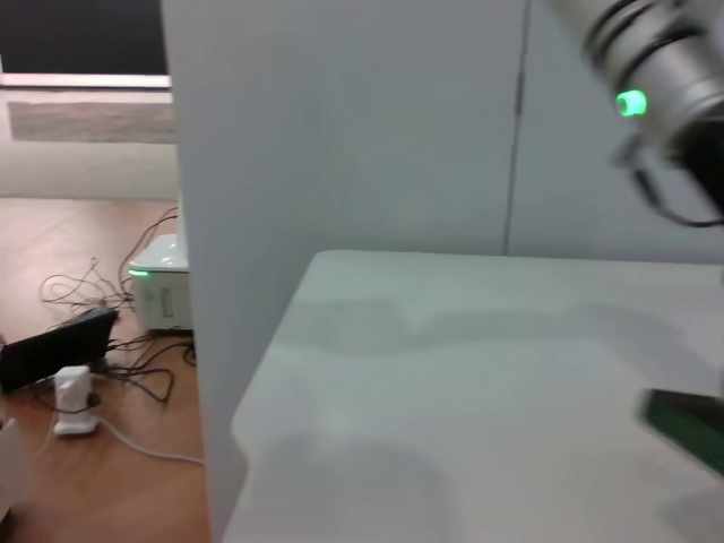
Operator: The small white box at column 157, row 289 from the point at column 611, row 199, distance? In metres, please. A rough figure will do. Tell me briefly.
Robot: About 1.8 m.
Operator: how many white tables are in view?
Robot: Just one
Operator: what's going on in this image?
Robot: A blurry robot arm with a green light hangs over a white table next to grey panels, with cables and some electronics on the brown floor to the left.
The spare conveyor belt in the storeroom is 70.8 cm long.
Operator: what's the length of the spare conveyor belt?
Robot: The spare conveyor belt is 70.8 cm long.
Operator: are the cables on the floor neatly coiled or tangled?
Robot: They're lying loose and tangled.
